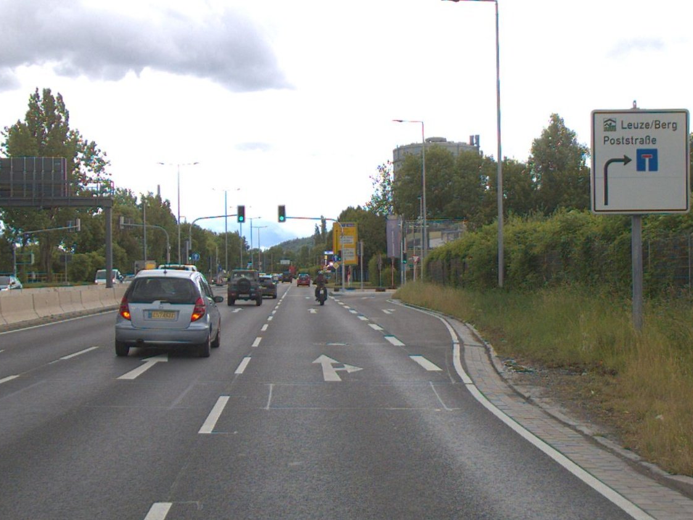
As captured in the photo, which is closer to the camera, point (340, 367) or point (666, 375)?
point (666, 375)

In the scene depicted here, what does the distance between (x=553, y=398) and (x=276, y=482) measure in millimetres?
6230

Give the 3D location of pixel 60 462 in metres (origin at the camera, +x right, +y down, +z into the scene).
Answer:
(-2.32, 1.57, 8.03)

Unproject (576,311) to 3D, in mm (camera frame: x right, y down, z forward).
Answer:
(5524, 1167, 23850)

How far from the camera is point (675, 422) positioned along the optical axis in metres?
9.31

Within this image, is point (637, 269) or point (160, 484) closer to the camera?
point (160, 484)

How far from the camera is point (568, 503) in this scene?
6818 mm

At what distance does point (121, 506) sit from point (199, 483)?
2.69 ft

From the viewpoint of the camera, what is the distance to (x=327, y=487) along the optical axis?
730cm

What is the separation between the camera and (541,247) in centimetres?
3328

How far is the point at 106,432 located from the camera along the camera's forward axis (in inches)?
384

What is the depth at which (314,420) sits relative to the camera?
10576 millimetres

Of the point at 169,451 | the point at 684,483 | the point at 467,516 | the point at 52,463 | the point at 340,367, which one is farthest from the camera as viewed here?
the point at 340,367

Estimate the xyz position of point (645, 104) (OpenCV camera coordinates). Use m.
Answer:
(5.40, -2.68, 18.03)

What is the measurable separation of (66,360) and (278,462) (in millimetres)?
10421

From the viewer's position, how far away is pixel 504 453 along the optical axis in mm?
8659

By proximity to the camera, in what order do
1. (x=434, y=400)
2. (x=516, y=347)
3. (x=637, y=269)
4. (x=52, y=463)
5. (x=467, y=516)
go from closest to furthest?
(x=467, y=516), (x=52, y=463), (x=434, y=400), (x=516, y=347), (x=637, y=269)

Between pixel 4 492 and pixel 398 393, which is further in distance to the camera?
pixel 398 393

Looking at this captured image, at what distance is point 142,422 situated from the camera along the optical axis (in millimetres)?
10286

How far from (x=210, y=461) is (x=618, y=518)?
339 cm

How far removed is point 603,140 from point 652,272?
6239mm

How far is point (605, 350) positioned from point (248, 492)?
444 inches

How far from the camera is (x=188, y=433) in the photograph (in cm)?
977
